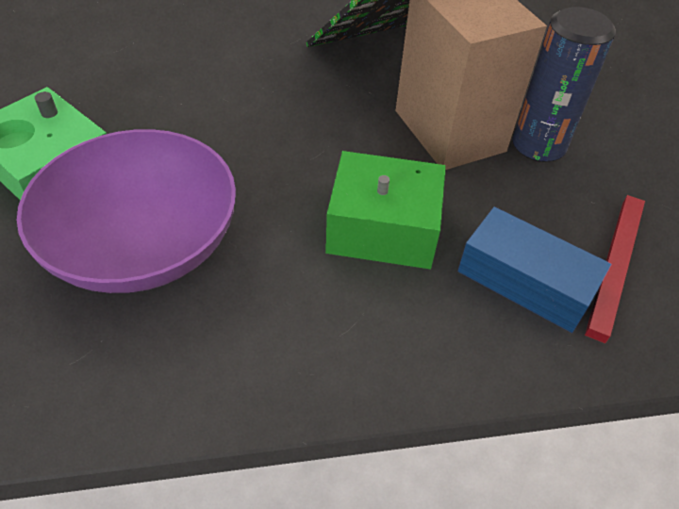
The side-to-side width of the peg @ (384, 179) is 0.9 cm.
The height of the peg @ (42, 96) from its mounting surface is 1.8 cm.
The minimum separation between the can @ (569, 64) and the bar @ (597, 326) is 7.1 cm.
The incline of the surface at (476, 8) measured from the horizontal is 0 deg.
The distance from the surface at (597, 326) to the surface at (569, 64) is 21.6 cm.
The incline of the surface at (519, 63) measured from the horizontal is 90 deg.
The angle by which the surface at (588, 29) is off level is 0 deg.
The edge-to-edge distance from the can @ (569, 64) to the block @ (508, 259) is 11.1 cm.
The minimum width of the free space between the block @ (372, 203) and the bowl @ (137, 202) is 7.2 cm.
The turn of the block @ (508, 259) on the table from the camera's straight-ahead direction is 57 deg.
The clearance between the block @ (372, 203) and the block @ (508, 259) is 2.2 cm.
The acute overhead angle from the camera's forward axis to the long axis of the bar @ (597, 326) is 24 deg.
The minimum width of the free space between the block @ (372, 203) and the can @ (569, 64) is 11.1 cm.
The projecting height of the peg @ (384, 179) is 1.3 cm.
